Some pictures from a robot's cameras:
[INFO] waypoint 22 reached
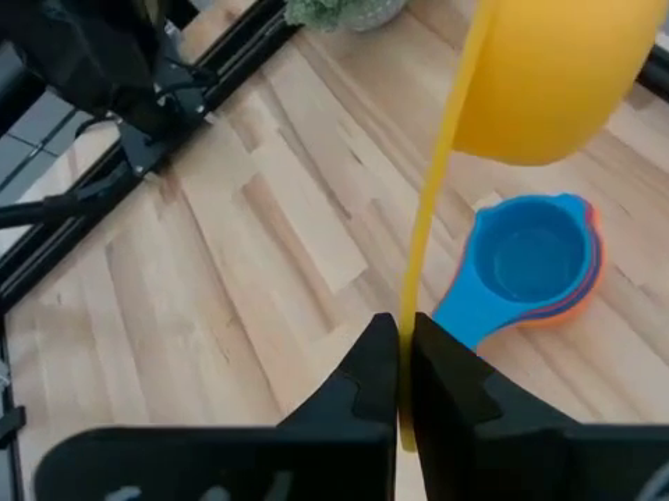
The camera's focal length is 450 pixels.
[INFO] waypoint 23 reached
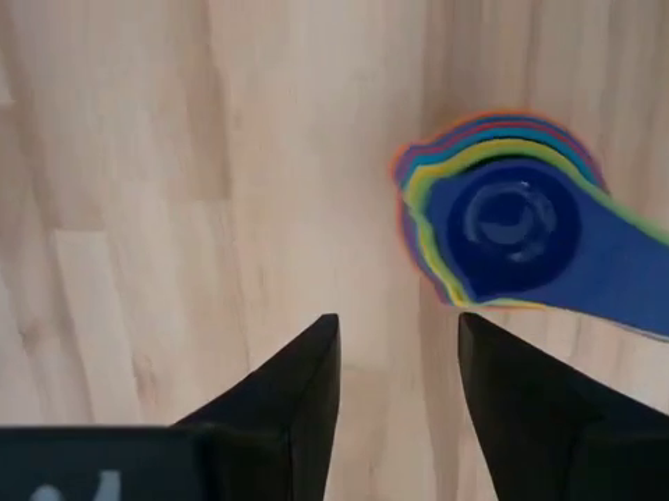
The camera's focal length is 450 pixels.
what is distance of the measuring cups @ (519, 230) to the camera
Along the camera's viewing axis, the measuring cups @ (519, 230) are 6.6 inches out.
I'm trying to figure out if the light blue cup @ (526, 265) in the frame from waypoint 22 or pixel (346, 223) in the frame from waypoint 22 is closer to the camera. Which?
Depth-wise, of the light blue cup @ (526, 265) in the frame from waypoint 22 and pixel (346, 223) in the frame from waypoint 22, the nearer is the light blue cup @ (526, 265) in the frame from waypoint 22.
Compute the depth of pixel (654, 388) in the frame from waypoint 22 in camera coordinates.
Looking through the camera, pixel (654, 388) in the frame from waypoint 22 is about 10.6 inches away.
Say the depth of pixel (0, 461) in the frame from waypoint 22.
Seen from the camera, pixel (0, 461) in the frame from waypoint 22 lies at a depth of 21.8 inches.
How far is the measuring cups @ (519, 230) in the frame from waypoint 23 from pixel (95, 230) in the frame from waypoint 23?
As the crow flies, the measuring cups @ (519, 230) in the frame from waypoint 23 to pixel (95, 230) in the frame from waypoint 23 is 10.2 inches.
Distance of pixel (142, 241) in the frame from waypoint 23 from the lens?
The distance from the camera to pixel (142, 241) in the frame from waypoint 23 comes out to 11.6 inches.
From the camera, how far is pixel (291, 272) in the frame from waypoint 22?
The depth of pixel (291, 272) in the frame from waypoint 22 is 17.0 inches.
